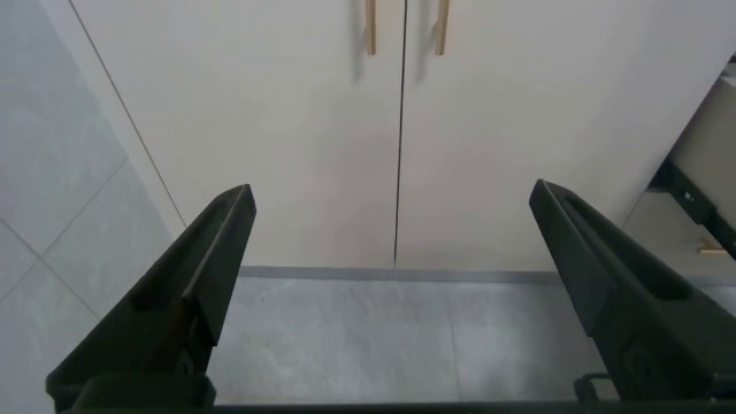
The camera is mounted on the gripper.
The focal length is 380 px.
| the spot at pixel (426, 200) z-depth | 23.8 in. |
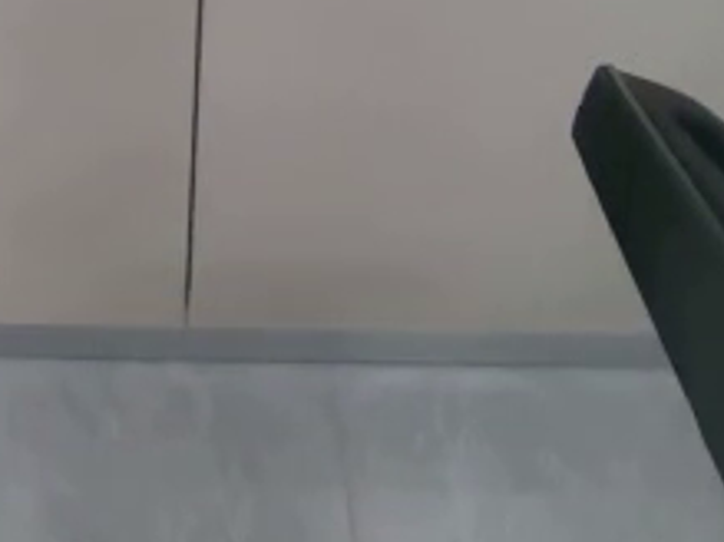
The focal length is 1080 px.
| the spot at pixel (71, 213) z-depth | 25.1 in. |
